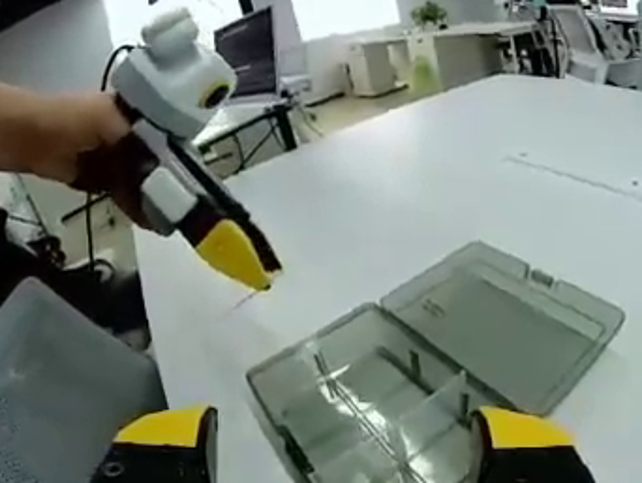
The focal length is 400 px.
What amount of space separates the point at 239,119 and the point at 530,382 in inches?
33.25

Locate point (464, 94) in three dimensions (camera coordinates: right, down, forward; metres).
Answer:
(0.405, -0.415, 1.017)

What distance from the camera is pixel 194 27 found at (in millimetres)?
224

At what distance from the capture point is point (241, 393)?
322 millimetres

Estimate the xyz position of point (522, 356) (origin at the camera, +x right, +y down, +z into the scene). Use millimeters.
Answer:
(141, 81, 245)

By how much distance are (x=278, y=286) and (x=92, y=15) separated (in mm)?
4342

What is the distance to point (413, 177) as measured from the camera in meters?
0.61

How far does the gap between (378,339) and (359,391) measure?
48 millimetres

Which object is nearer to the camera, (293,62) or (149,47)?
(149,47)

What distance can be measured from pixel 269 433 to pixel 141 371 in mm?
173

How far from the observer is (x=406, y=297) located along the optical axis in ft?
1.06

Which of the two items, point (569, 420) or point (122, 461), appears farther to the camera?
point (569, 420)

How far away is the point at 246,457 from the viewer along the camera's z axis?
0.865 ft

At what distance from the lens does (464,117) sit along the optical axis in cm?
82.4

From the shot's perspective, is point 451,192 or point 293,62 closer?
point 451,192

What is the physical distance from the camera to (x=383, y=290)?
392 millimetres

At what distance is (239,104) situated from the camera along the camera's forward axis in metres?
1.05

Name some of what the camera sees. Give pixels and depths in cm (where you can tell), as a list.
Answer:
- lid (509, 324): 27.7 cm
- grey mesh chair (8, 446)
- box (355, 427): 26.5 cm
- thin strip (592, 177): 46.0 cm
